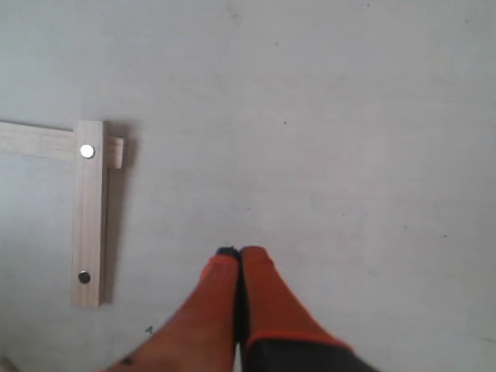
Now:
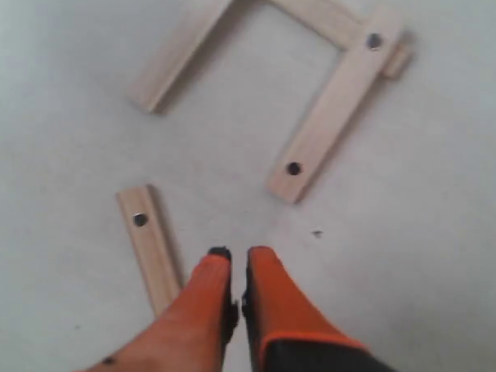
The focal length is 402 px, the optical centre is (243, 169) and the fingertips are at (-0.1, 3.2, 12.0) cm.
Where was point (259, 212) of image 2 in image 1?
[83, 326]
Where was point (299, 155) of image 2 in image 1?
[82, 264]
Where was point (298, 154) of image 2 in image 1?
[81, 263]
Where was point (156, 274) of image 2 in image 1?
out of view
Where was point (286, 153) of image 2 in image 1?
[71, 268]
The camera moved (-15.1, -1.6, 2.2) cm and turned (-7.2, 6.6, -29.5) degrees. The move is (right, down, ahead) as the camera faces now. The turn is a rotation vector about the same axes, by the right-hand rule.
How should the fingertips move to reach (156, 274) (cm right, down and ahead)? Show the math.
Match in image 1: out of view, so can't triangulate
Estimated depth ~ 21.7 cm
Right of the camera = (x - centre x) * depth / focal length = (156 - 243) * 21.7 / 402 = -4.7 cm
Down from the camera = (y - centre y) * depth / focal length = (274 - 169) * 21.7 / 402 = 5.7 cm
From the fingertips = (right, down, depth) - fingertips = (-4.7, 5.7, 21.7) - (-0.1, 3.2, 12.0) = (-4.6, 2.5, 9.7) cm
If I closed now, would that point be between the fingertips? no
